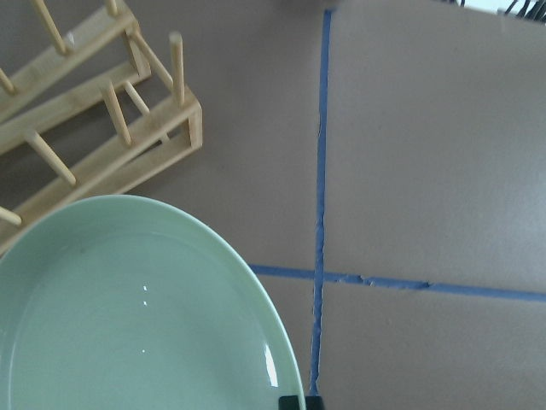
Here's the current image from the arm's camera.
> how far between the plate at (129, 308) and the surface at (519, 32)
Use mm. A rough figure will do.
Looks like 691 millimeters.
> I want to know how far the surface at (336, 307) is from the surface at (521, 311). Use mm. A rough figure will do.
I get 232 millimeters.
> In terms of distance to the camera, which is greater: the surface at (336, 307) or the surface at (519, 32)?
Probably the surface at (519, 32).
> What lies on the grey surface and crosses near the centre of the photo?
Strips of blue tape lie on the grey surface.
> What's farther from the viewpoint: the plate at (129, 308) or the surface at (318, 259)?
The surface at (318, 259) is the farther one.
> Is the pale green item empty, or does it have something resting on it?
Empty.
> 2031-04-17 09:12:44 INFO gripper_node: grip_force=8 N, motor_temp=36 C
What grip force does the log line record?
The log line records a grip force of 8 N.
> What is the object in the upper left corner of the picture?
It is a wooden rack with upright pegs.
